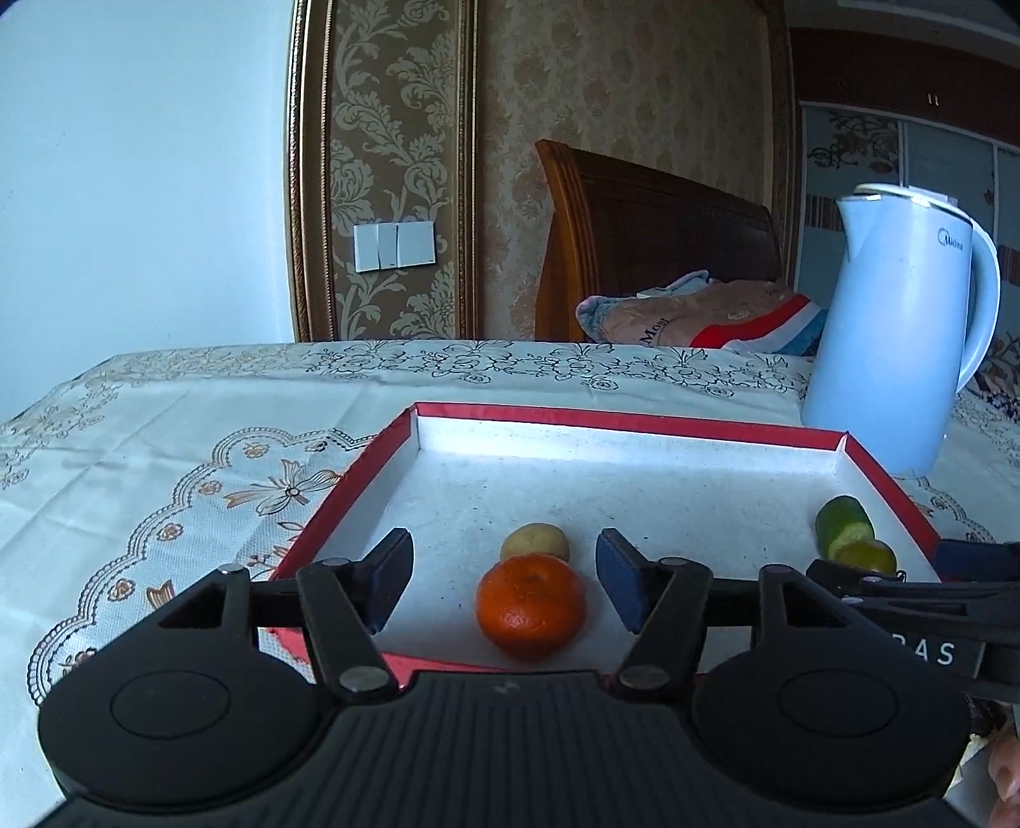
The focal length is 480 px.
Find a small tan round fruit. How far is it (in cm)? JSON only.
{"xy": [534, 541], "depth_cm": 20.5}
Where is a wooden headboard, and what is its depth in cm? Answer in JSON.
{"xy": [638, 235], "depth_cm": 127.6}
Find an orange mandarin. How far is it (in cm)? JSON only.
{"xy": [531, 604], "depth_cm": 16.7}
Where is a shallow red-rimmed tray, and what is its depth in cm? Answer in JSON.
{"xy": [625, 423], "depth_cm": 30.7}
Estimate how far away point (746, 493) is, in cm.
27.8
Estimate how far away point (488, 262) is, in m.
1.095
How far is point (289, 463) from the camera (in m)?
0.309
